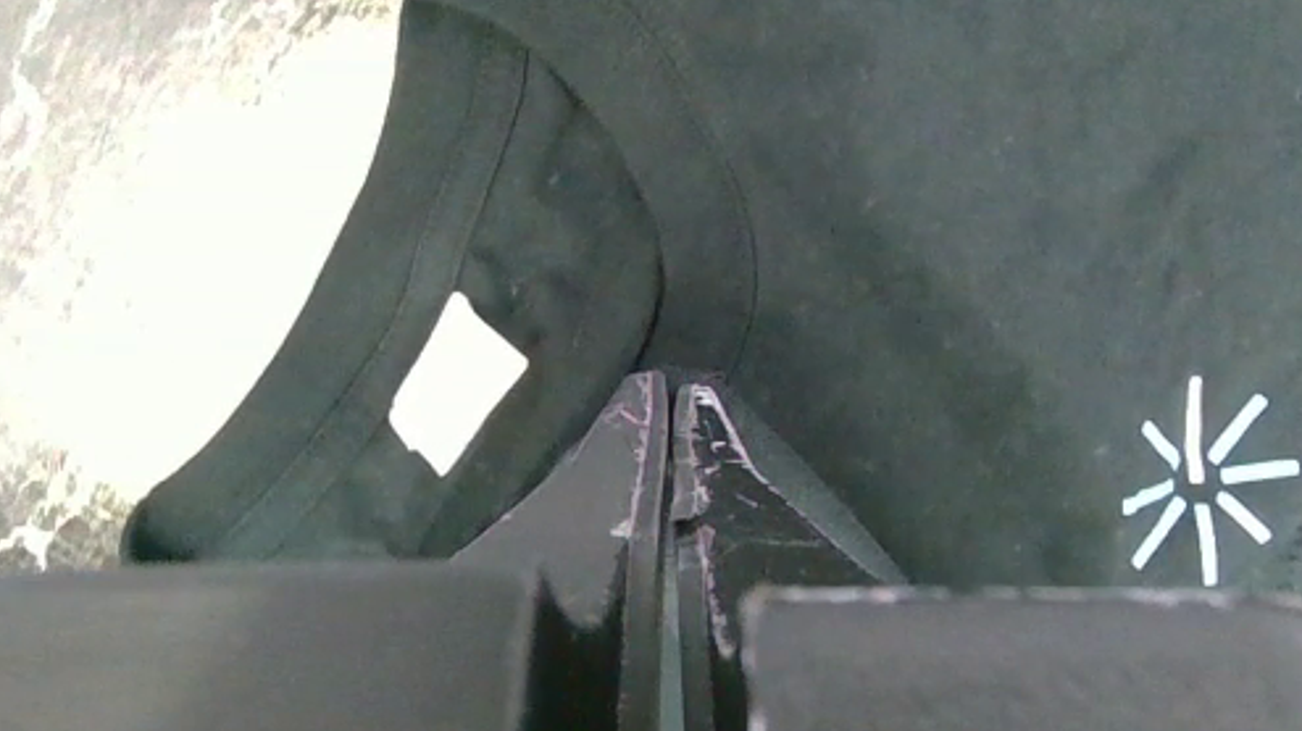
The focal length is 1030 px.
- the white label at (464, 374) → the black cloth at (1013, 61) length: 0.147 m
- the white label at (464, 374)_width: 0.021 m
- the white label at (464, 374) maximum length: 0.035 m
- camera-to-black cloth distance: 0.237 m
